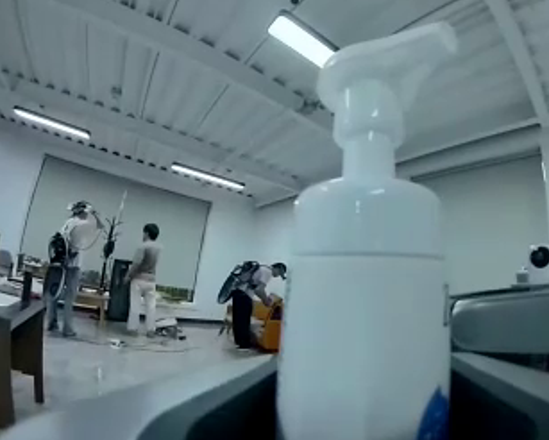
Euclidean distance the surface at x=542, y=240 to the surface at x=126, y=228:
609 centimeters.
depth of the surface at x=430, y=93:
207 centimeters.
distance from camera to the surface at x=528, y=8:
95 centimeters.
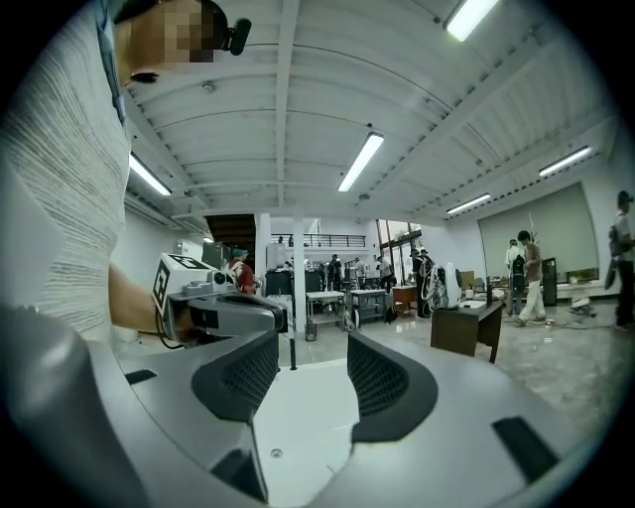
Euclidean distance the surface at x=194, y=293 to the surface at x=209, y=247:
360 centimeters.
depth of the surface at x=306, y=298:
313 centimeters.
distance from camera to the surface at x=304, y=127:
150 centimeters.
